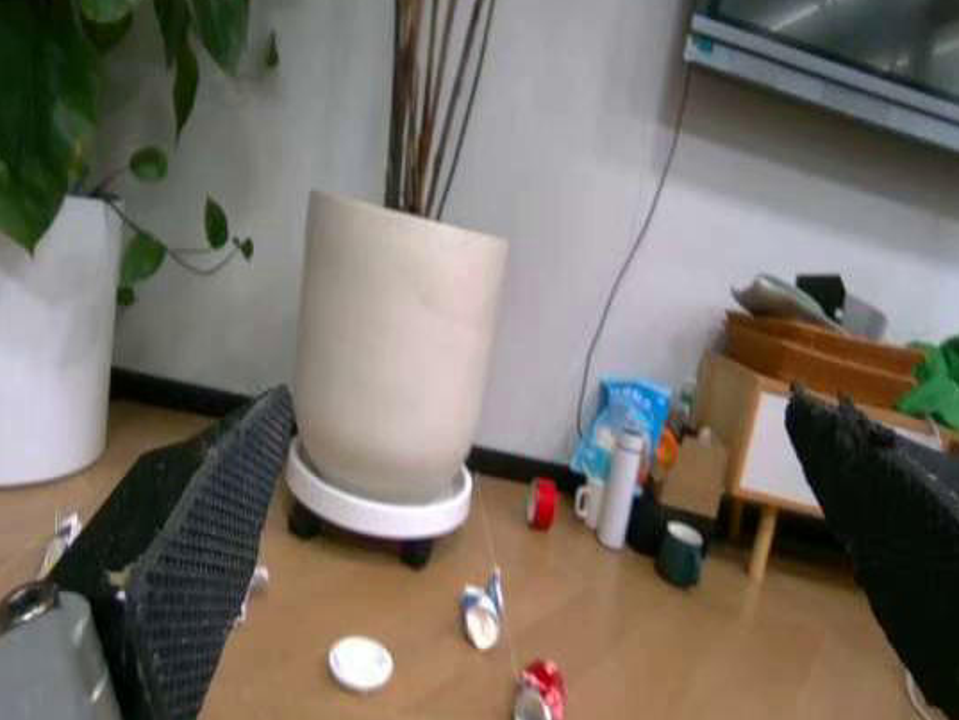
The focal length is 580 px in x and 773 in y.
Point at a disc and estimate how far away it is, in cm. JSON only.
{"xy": [359, 665], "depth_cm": 84.3}
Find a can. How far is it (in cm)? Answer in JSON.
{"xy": [534, 699], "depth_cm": 81.5}
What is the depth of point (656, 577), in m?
1.32
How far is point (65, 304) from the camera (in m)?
1.05
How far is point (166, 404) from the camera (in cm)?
151.3
